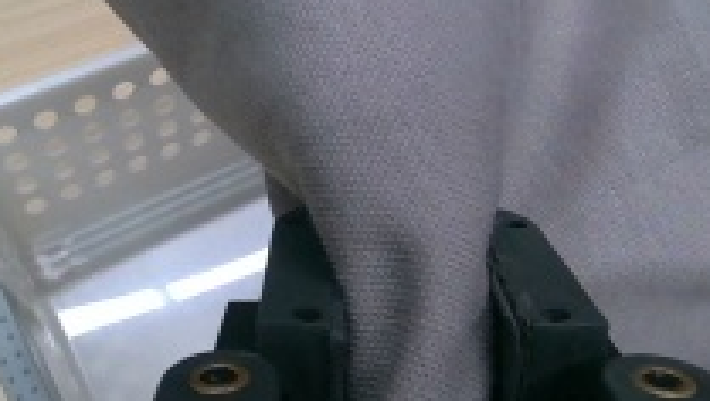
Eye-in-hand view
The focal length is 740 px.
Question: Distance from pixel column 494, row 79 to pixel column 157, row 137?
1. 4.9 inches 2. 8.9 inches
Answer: 2

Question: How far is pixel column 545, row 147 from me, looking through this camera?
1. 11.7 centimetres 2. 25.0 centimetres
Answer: 1

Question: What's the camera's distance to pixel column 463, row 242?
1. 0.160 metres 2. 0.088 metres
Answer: 2

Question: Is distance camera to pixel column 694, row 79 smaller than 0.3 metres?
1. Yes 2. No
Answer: 1

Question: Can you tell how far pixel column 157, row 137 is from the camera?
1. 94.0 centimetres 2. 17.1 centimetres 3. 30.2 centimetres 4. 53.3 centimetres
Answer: 3

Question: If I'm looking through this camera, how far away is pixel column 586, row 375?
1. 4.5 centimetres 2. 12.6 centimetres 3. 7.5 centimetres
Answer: 3

